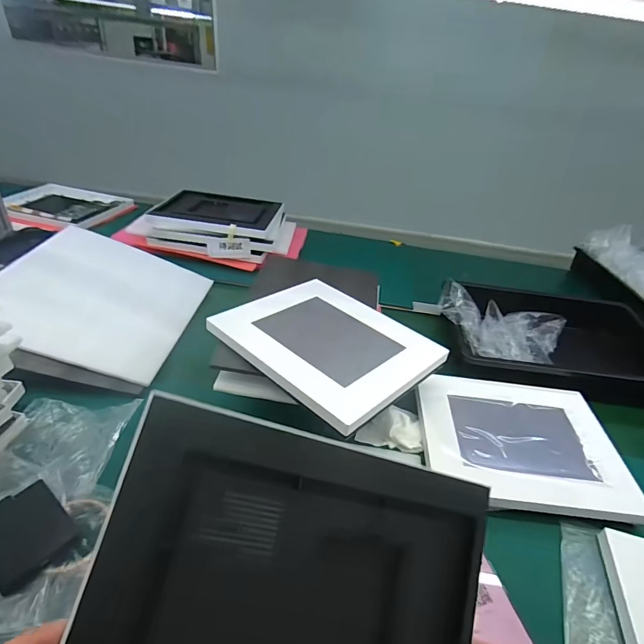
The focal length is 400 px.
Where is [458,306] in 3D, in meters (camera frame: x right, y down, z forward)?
(0.270, -0.027, 0.792)

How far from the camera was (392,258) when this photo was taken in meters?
1.438

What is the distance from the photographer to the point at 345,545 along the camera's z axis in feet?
1.011

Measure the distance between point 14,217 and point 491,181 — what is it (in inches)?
54.87

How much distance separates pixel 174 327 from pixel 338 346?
13.72 inches

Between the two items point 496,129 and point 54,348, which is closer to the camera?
point 54,348

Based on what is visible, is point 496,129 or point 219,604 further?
point 496,129

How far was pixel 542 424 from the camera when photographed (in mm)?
639

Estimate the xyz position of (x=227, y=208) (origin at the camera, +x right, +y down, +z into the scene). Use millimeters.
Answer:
(-246, -291, 1090)

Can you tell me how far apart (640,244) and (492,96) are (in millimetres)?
617

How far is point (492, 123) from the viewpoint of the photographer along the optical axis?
1315 millimetres

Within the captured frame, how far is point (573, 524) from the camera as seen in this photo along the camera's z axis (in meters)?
0.507

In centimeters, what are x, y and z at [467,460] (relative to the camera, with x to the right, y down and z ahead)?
(21.2, 20.3, 56.4)

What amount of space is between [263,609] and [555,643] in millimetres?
356

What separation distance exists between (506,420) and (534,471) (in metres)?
0.097

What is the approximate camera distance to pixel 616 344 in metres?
0.925

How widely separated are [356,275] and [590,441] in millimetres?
517

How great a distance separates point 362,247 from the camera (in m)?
1.417

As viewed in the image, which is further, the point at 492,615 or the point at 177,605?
the point at 492,615

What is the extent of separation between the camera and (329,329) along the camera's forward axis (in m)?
0.665

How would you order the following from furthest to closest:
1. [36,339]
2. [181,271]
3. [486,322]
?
1. [181,271]
2. [486,322]
3. [36,339]

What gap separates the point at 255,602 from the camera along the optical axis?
0.911 feet

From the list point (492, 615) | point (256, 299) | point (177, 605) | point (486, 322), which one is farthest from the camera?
point (486, 322)
